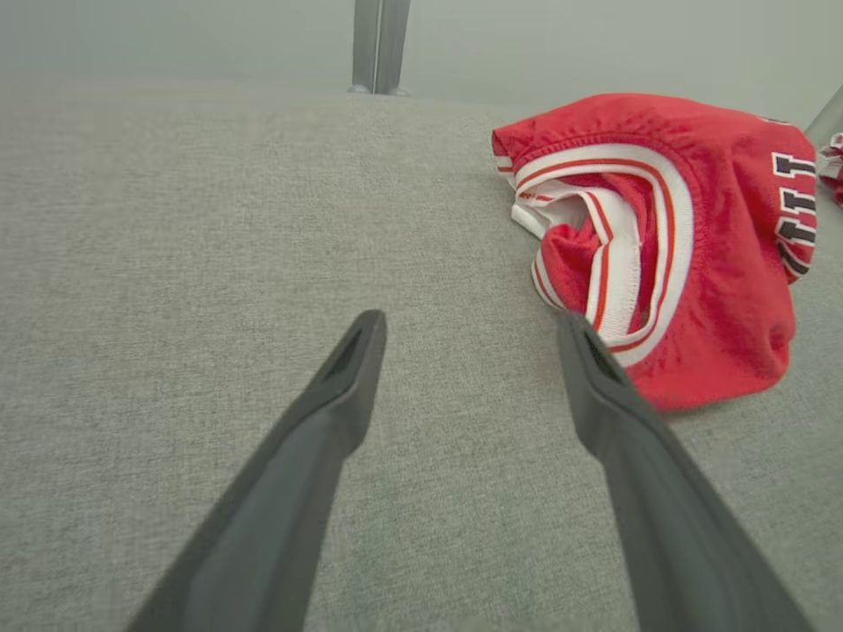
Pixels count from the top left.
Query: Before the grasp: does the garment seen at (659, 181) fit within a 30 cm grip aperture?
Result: yes
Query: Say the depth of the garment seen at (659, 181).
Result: Depth: 21.7 cm.
